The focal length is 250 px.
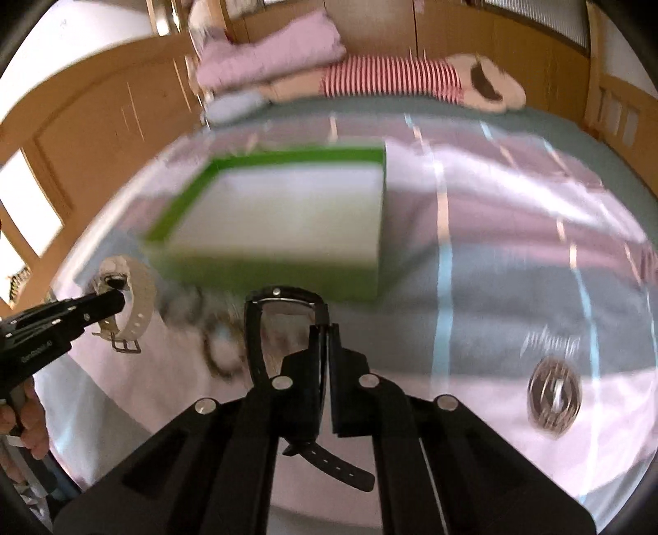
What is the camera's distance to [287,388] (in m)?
0.08

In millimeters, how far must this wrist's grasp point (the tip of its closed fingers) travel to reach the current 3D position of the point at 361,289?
96

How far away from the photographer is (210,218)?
36.9 centimetres

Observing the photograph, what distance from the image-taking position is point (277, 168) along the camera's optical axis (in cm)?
36.3

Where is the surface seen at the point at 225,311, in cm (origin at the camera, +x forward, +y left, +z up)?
(25.9, 10.8, -4.7)

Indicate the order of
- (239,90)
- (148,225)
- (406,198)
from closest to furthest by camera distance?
(406,198) → (148,225) → (239,90)

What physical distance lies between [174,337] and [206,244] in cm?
14.3

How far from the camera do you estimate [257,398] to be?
69 mm

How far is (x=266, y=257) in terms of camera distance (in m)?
0.21

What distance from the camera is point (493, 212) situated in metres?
0.29

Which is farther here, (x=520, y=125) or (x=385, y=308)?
(x=520, y=125)

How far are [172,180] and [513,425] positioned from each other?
0.75 meters

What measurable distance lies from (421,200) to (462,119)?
447 millimetres

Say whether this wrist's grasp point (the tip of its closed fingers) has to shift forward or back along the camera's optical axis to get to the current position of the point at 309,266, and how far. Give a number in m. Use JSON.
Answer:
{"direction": "forward", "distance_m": 0.076}

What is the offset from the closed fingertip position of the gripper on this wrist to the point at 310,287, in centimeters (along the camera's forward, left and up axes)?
(10.2, 1.4, 1.9)

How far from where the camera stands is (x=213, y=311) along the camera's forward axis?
0.855ft

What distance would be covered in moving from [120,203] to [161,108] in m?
0.35

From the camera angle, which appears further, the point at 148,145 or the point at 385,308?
the point at 148,145

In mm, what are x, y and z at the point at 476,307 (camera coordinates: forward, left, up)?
(216, -150, -38)

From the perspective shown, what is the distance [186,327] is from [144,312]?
0.13 m

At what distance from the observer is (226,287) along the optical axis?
269 millimetres

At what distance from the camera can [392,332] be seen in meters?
0.22

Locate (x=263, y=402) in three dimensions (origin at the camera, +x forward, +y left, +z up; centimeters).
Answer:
(6.7, 1.9, -4.1)

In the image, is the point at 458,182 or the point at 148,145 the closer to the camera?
the point at 458,182

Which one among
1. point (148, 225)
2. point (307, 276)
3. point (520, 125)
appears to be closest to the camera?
point (307, 276)

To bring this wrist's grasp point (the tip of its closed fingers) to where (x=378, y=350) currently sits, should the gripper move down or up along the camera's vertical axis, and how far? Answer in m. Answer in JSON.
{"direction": "down", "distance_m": 0.035}
